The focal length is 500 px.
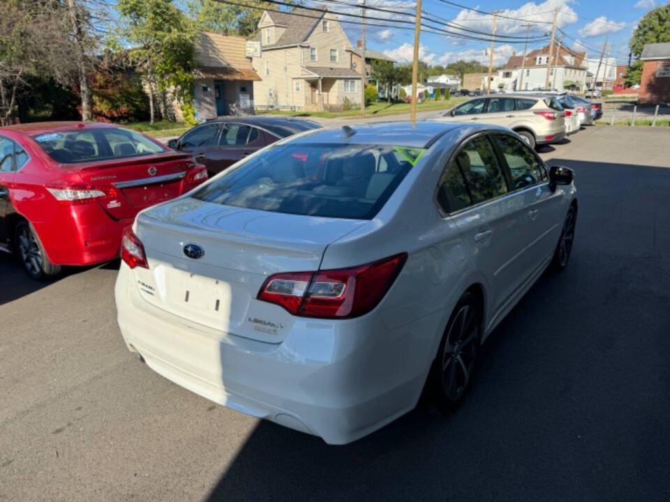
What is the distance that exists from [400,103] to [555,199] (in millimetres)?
54017

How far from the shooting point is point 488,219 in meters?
3.05

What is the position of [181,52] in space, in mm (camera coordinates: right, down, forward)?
(-9221, -11897, 29922)

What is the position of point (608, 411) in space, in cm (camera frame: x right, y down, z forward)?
(163, 96, 297)

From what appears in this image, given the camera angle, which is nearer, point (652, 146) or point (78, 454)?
point (78, 454)

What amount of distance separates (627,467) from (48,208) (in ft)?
16.0

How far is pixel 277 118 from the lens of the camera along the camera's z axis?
8.48 m

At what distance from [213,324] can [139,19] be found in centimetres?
3080

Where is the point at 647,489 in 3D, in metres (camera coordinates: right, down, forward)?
(1.49, 1.13, 2.38)

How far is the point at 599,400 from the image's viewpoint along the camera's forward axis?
307cm

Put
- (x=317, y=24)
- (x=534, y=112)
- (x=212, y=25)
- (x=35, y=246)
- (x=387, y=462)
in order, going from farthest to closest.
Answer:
1. (x=212, y=25)
2. (x=317, y=24)
3. (x=534, y=112)
4. (x=35, y=246)
5. (x=387, y=462)

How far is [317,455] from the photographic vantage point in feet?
8.75

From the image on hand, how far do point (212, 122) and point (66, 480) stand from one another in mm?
7216

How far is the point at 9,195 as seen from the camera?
5.04m

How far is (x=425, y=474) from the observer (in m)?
2.50

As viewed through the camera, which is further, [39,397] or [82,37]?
[82,37]

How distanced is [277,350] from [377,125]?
2.17 m

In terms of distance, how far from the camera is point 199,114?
33.2 m

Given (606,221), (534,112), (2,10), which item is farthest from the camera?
(2,10)

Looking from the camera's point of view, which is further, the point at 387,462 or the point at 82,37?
the point at 82,37

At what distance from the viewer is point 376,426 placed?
2.30 metres

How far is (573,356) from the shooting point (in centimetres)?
360

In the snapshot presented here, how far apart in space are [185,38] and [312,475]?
30965mm
